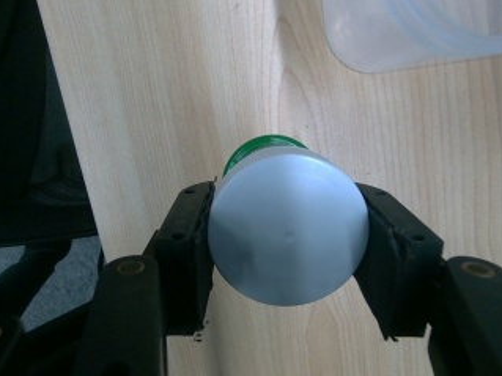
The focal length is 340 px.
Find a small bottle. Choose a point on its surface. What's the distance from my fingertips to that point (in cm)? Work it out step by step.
Where the fingertips would meet: pixel (278, 206), depth: about 11.2 cm
Small bottle: pixel (287, 222), depth: about 8.5 cm
Ahead = object depth - fingertip depth = 8.5 - 11.2 = -2.7 cm
Right of the fingertips: about 0.0 cm
Down from the fingertips: about 0.2 cm
Straight-line distance = sqrt(ahead^2 + right^2 + down^2) = sqrt((-2.7)^2 + 0.0^2 + 0.2^2) = 2.7 cm
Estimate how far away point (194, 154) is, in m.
0.212
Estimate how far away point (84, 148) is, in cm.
21.1
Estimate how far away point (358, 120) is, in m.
0.208
